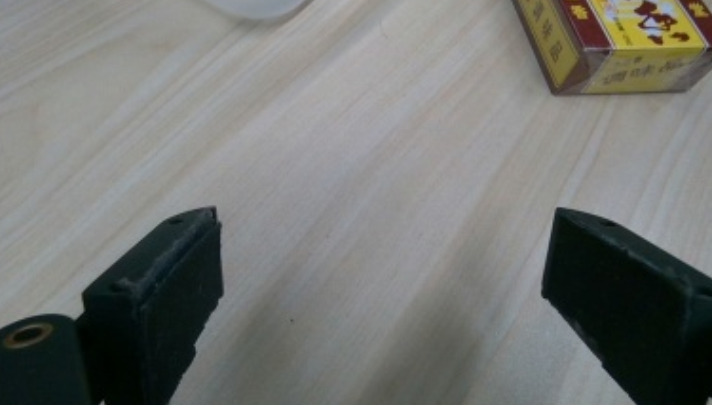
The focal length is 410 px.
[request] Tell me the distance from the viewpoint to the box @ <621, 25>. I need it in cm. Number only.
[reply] 15.3
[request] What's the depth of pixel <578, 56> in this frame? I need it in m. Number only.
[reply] 0.151
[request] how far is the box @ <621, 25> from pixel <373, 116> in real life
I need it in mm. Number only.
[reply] 98
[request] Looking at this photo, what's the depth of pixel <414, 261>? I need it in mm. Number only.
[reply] 131
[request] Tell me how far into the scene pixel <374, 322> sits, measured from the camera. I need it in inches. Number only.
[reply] 4.8
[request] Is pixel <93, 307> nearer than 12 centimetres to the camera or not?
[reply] Yes.
